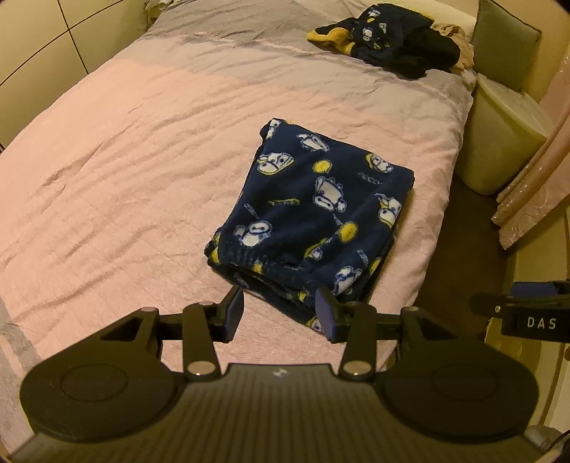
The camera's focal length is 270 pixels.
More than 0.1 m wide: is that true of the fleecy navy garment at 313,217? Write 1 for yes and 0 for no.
1
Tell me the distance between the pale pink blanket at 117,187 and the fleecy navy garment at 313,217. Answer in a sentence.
From the pale pink blanket at 117,187 to the fleecy navy garment at 313,217 it is 0.420 m.
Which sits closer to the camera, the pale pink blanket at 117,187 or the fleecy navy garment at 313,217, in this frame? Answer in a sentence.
Comparing how far the pale pink blanket at 117,187 and the fleecy navy garment at 313,217 are from the camera, the nearer is the fleecy navy garment.
